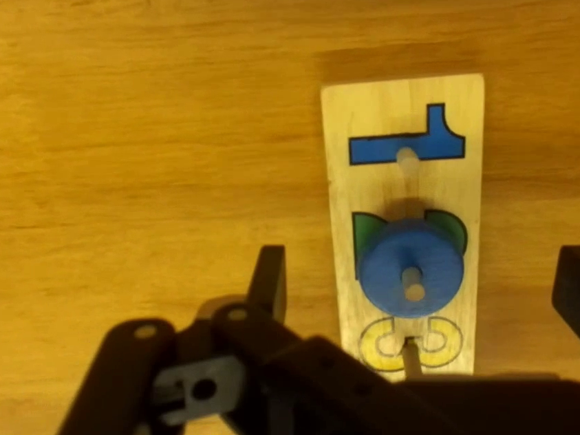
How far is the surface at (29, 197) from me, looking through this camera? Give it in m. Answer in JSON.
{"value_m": 0.202}
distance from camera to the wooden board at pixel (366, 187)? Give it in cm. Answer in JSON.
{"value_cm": 17.6}
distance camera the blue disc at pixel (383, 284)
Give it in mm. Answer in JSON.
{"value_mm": 177}
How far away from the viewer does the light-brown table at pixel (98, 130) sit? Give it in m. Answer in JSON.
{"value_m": 0.188}
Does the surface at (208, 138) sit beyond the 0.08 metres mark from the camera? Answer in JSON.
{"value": true}
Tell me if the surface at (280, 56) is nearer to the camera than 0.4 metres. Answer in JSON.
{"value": true}
